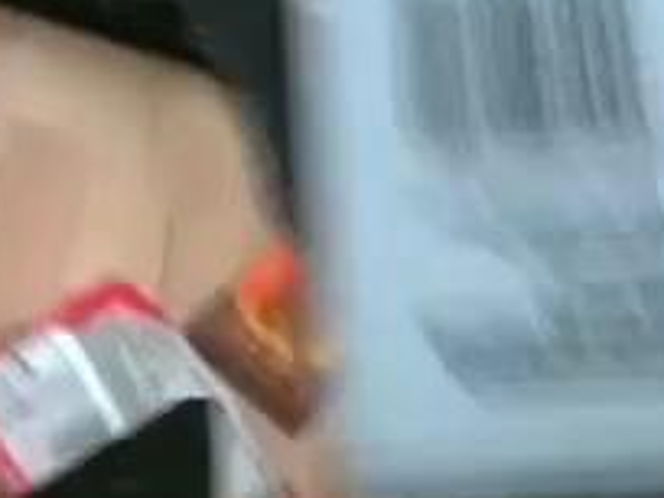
Measure the spot at (265,385) to the spot at (79,398), straight line.
(A) 11.7 centimeters
(B) 19.5 centimeters
Answer: A
Give me the depth of the spot at (206,200).
(A) 59.8 centimeters
(B) 37.4 centimeters
Answer: A
Not the pixel distance, the real one: how far is the spot at (441,460) from the spot at (489,398)?
Answer: 0.7 centimeters
Depth estimate for the spot at (161,437), please.
(A) 9.6 centimeters
(B) 15.3 centimeters
(C) 6.0 centimeters
(D) 24.3 centimeters
Answer: A
What depth would a depth sensor at the camera report for the spot at (265,385)?
(A) 26.7 centimeters
(B) 53.5 centimeters
(C) 214.8 centimeters
(D) 107.3 centimeters
Answer: B
